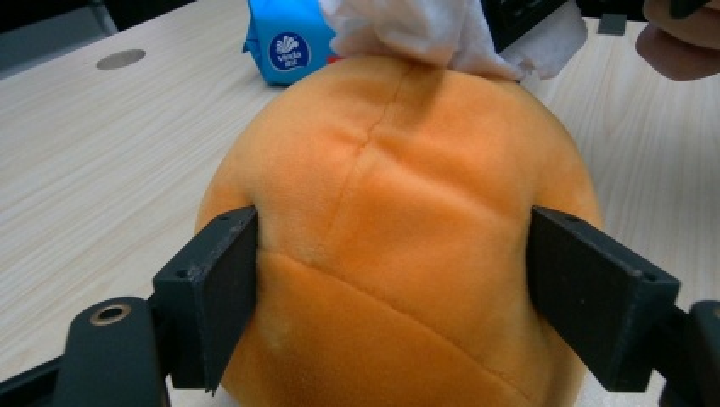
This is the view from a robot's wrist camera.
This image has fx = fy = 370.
What's the distance from my viewpoint to the ball at [399, 211]?
Options: 12.5 cm | 7.6 cm | 4.6 cm
7.6 cm

Where along the depth axis is the tissue at [416, 29], counting from the camera?
Options: 30.0 cm | 19.8 cm | 8.6 cm | 13.0 cm
8.6 cm

Estimate the camera's range to the spot at [150, 34].
Options: 21.5 cm | 43.7 cm | 10.5 cm
43.7 cm

Which one is farther, camera-wise: the spot at [576, 219] or the spot at [698, 70]?
Options: the spot at [576, 219] | the spot at [698, 70]
the spot at [698, 70]

Can you tell how far the spot at [133, 89] is from the camera?
Options: 33.3 cm | 22.1 cm
33.3 cm

Camera-wise, the spot at [656, 239] or the spot at [250, 36], which is closer?
Options: the spot at [250, 36] | the spot at [656, 239]
the spot at [656, 239]

Tell me the distance between the camera and the spot at [394, 228].
Options: 13.8 cm | 2.2 cm | 4.1 cm | 7.5 cm
7.5 cm

